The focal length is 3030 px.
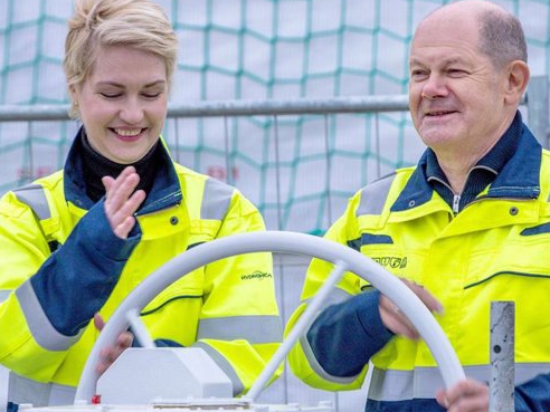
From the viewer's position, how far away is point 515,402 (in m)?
5.18

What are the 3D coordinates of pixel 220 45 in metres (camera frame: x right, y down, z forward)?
(-0.20, -0.58, 10.97)

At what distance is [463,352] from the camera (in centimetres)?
572

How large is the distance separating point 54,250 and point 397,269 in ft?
2.49

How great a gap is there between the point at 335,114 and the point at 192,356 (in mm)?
5185

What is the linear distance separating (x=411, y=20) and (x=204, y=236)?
15.5ft

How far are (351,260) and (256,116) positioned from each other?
5.41 m

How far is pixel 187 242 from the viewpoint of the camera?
6.16 meters

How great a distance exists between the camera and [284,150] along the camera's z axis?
10532mm

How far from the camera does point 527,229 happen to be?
5.76 m

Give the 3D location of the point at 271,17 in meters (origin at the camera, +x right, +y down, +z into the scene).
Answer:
(-0.01, -0.68, 10.92)

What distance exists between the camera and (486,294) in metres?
5.70

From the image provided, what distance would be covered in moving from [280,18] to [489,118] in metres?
5.03

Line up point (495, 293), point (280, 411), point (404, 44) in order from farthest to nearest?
point (404, 44) → point (495, 293) → point (280, 411)

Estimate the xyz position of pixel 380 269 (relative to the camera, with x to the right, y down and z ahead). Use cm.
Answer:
(16, 10, 469)

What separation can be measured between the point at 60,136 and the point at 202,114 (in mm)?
1598

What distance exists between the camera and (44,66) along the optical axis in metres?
11.1

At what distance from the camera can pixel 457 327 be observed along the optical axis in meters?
5.71

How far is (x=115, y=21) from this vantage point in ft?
19.6

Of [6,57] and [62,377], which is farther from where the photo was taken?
[6,57]

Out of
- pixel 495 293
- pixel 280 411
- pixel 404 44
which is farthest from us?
pixel 404 44

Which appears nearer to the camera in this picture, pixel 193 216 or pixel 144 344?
pixel 144 344

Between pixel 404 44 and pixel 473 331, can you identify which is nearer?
pixel 473 331
